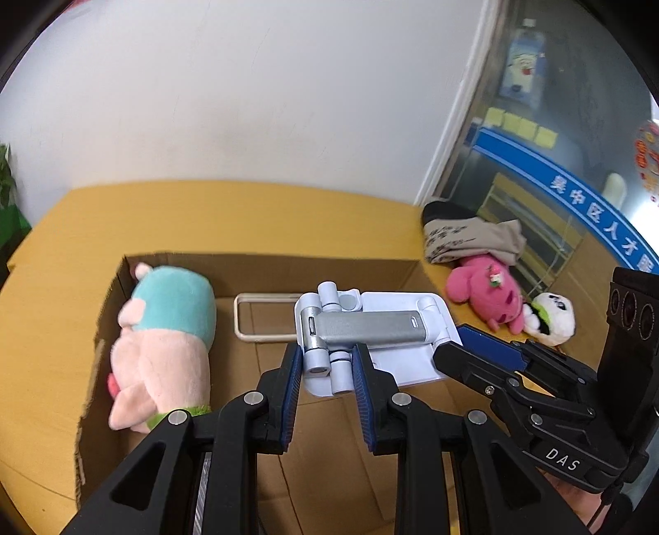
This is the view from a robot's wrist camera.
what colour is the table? yellow
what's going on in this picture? a black gripper is reaching over an open cardboard box on a yellow table, with a plush toy and a white and grey folding device in the box and more soft items off to the side.
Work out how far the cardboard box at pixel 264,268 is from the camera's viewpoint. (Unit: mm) 327 millimeters.
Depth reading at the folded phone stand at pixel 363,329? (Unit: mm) 126 millimeters.
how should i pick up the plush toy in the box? squeeze it gently around its soft middle and lift it straight up so it clears the side of the box.
